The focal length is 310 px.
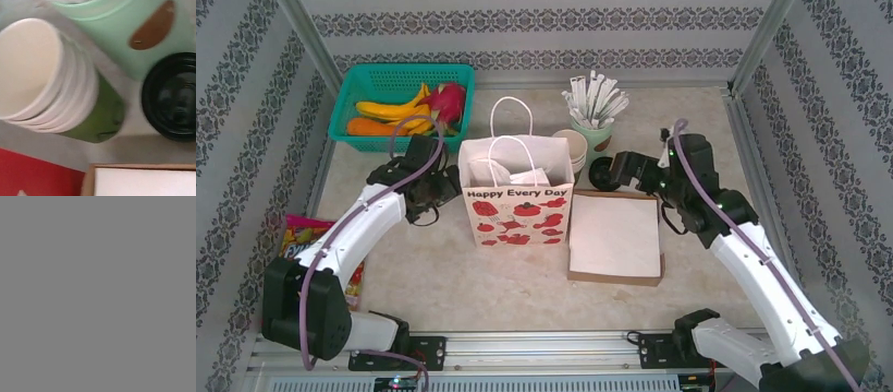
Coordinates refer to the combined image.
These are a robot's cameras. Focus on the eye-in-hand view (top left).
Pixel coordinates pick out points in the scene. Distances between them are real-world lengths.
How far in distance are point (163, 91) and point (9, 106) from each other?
155 millimetres

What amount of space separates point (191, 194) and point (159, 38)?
0.147 metres

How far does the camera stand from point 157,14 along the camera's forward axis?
0.895 ft

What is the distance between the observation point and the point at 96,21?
0.258 meters

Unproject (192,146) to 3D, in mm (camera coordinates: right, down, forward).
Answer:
(99, 51, 317)

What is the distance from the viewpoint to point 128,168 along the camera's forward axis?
0.970ft

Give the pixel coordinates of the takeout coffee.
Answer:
(183, 96)

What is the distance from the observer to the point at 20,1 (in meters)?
0.543

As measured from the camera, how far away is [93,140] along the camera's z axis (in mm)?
339

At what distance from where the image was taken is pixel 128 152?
1.148 feet

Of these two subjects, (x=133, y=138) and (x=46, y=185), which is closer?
(x=46, y=185)

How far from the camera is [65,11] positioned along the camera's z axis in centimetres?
25.8

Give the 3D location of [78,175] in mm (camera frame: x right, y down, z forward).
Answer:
(-21, 90, 366)

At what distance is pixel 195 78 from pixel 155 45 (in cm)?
5.7

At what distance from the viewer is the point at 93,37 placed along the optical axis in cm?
29.0

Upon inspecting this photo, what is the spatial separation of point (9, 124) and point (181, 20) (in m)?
0.282

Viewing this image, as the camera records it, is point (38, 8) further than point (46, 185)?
Yes

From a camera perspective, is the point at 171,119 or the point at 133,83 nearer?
the point at 171,119
